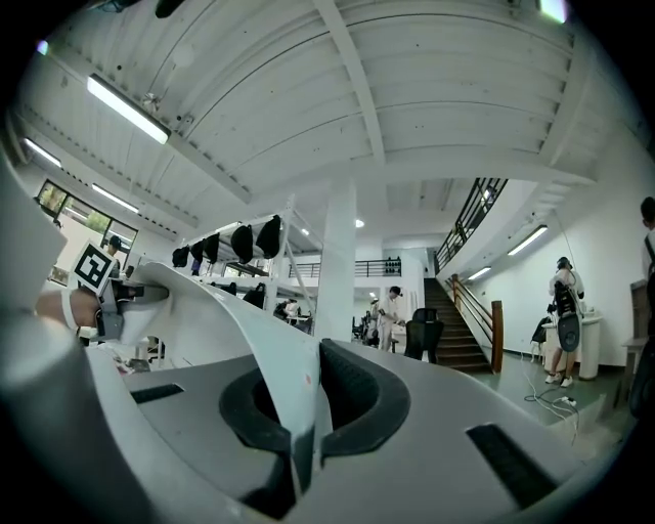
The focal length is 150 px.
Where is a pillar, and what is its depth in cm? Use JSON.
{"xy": [335, 308], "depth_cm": 107.4}
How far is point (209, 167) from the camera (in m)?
1.47
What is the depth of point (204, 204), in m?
2.34
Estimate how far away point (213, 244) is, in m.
1.08
